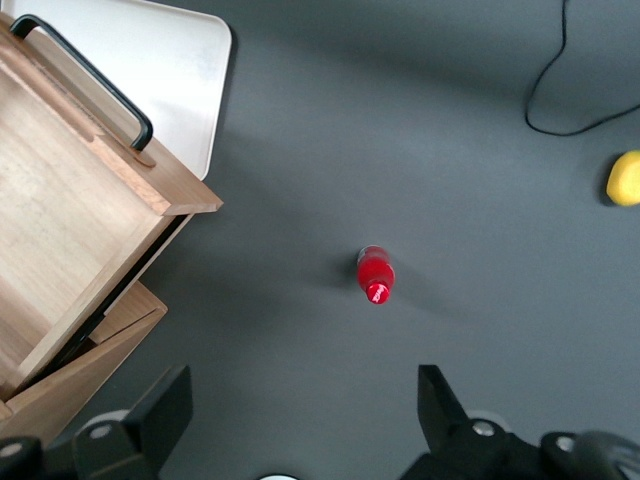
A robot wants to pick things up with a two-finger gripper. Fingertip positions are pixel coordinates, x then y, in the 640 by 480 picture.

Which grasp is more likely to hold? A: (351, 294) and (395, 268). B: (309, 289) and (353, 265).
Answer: A

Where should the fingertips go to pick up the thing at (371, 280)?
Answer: [[354, 286], [398, 278]]

